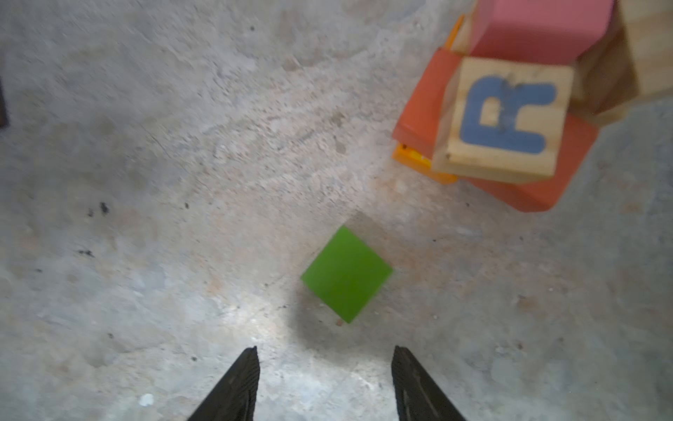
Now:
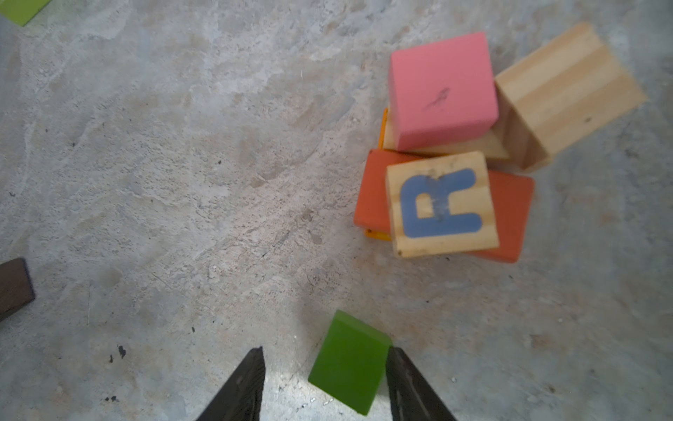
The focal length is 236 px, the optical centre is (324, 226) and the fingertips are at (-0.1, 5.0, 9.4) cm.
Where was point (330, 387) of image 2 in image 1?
[320, 290]
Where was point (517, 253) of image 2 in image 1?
[554, 200]
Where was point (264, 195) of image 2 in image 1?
[294, 83]
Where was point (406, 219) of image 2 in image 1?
[467, 121]
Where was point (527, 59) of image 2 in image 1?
out of view
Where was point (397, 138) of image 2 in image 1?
[479, 34]
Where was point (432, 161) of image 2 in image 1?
[515, 65]
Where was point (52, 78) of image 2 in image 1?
out of view
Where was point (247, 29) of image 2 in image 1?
out of view
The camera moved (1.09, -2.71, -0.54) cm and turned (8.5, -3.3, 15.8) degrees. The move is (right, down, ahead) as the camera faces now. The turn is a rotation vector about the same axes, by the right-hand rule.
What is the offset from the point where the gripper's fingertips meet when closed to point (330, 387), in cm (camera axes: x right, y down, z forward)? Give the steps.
Match in image 1: (320, 290)
Lens distortion: small, but non-square pixels can throw off triangulation
Estimated depth ≈ 10.4 cm
Right of the camera ≈ 0.3 cm
Down from the camera ≈ 6.6 cm
Offset = (right, down, depth) − fingertips = (0.3, 6.6, 10.4) − (-0.1, 5.0, 9.4) = (0.4, 1.6, 1.0) cm
Between the fingers? no
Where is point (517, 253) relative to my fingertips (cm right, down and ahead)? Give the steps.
Match in image 1: (554, 200)
Lens distortion: small
Corrected for the turn = (554, 200) rotated by (-8.5, 3.3, -15.8) degrees = (564, 169)
Disparity in y = 169 − 253 = -84 px
Pixels from centre = 169 − 226 = -57 px
Depth = (focal length × move down − pixels from centre × move ahead) ÷ disparity = (236 × (-2.71) − (-57) × (-0.54)) ÷ (-84) = (-639.56 − 30.78) ÷ (-84) = -670.34 ÷ (-84) = 8.0 cm
Right of the camera = (x − centre x) × depth ÷ focal length = (517 − 324) × 8.0 ÷ 236 = 6.5 cm
Down from the camera = (y − centre y) × depth ÷ focal length = (253 − 226) × 8.0 ÷ 236 = 0.9 cm
Offset = (right, down, depth) − fingertips = (6.5, 0.9, 8.0) − (-0.1, 5.0, 9.4) = (6.6, -4.1, -1.4) cm
Between the fingers? no
